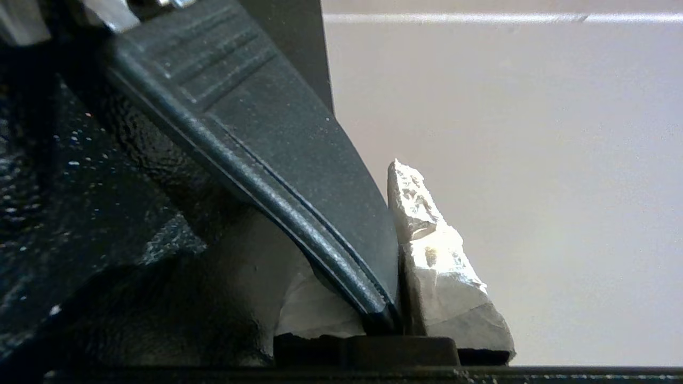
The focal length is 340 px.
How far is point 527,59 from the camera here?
42.0 cm

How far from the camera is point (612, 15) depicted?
0.398 m

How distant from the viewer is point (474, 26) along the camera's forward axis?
449 mm

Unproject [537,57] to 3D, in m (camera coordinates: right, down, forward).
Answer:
(0.241, -0.171, 0.419)

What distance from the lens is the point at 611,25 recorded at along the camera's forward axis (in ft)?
1.306

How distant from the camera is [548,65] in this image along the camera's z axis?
16.35 inches

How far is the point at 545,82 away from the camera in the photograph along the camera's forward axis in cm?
41.2

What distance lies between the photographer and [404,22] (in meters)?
0.477

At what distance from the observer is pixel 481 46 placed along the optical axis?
0.432 m

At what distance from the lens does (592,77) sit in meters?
0.399

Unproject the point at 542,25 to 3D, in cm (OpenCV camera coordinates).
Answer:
(24.9, -21.3, 42.1)
